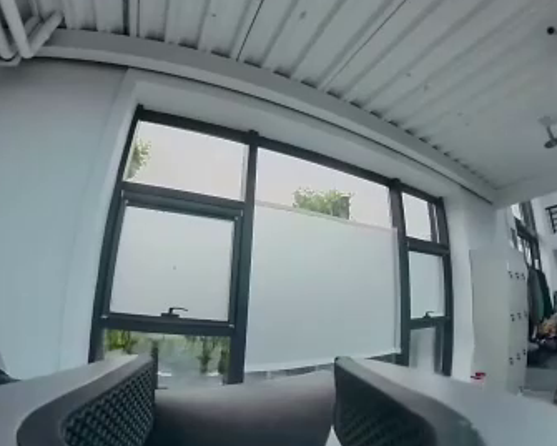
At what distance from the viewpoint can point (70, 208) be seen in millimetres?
1081

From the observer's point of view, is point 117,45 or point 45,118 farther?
point 117,45

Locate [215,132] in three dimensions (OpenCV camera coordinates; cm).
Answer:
(-48.6, -72.6, 189.4)

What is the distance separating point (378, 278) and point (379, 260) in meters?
0.178

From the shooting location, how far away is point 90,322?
3.741ft

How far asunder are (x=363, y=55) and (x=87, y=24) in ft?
6.398

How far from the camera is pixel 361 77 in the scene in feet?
5.929

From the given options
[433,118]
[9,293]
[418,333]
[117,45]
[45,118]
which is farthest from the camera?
[418,333]

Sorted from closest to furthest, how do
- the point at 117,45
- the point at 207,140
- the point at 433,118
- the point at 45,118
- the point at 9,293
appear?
the point at 9,293, the point at 45,118, the point at 117,45, the point at 207,140, the point at 433,118

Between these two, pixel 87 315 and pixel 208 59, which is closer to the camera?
pixel 87 315

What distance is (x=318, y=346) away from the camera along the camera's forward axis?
186.6 cm

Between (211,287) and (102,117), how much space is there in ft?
4.313

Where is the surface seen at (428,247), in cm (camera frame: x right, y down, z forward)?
(172.3, 25.9, 272.5)

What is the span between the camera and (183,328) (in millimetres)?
1425

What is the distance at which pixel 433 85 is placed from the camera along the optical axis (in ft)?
5.921

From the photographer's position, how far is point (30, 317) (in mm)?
854

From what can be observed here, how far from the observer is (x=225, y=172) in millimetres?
1877

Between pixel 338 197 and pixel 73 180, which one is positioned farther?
pixel 338 197

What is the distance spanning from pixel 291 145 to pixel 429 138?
5.031ft

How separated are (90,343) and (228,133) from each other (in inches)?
70.53

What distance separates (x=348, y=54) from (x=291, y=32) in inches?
17.06

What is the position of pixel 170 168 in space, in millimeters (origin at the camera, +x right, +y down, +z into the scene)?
(-773, -402, 1693)

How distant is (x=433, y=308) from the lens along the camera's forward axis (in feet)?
8.610
